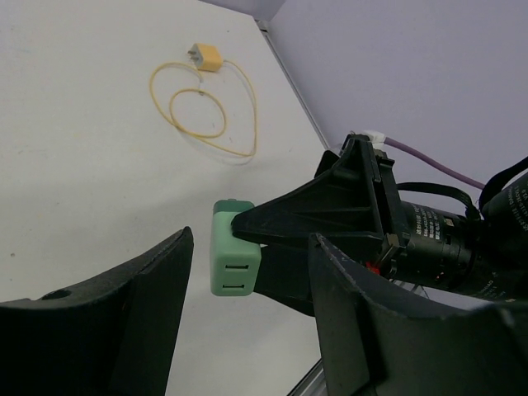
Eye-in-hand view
The gap between the jaw tips and the plug at pixel (235, 260) is about 0.031 m.
